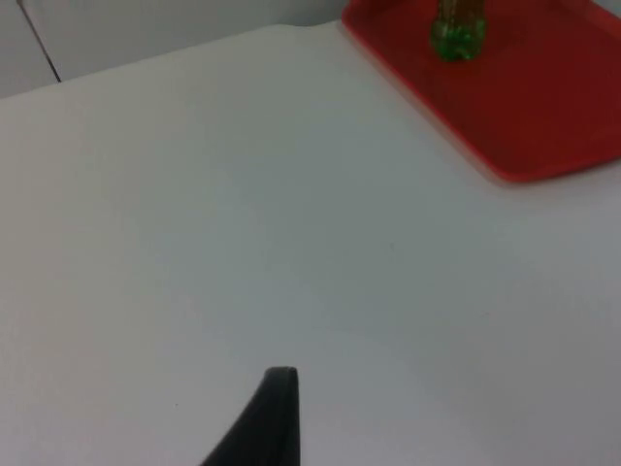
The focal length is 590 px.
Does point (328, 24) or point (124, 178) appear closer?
point (124, 178)

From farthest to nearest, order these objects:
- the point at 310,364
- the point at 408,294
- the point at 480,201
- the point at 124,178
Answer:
the point at 124,178 > the point at 480,201 > the point at 408,294 > the point at 310,364

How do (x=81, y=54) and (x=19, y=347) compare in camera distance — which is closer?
(x=19, y=347)

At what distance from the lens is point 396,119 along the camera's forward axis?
1.985ft

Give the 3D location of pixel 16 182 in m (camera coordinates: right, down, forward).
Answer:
(-0.296, -0.061, 0.596)

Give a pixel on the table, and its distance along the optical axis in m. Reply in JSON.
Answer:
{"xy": [195, 244], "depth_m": 0.521}

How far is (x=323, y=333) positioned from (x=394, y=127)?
0.247 meters

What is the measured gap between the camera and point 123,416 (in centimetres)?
42.2

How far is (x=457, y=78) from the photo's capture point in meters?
0.636

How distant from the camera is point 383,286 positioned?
47.3cm

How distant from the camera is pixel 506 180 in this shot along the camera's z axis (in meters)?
0.535

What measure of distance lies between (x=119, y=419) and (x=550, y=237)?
361mm

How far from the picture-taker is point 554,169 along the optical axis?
51.5 cm

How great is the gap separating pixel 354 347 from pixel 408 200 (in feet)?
0.512

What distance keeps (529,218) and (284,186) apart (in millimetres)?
218

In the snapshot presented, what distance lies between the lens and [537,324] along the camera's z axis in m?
0.440

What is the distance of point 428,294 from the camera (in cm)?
46.5

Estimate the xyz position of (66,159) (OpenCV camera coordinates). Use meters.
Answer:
(-0.253, -0.086, 0.612)
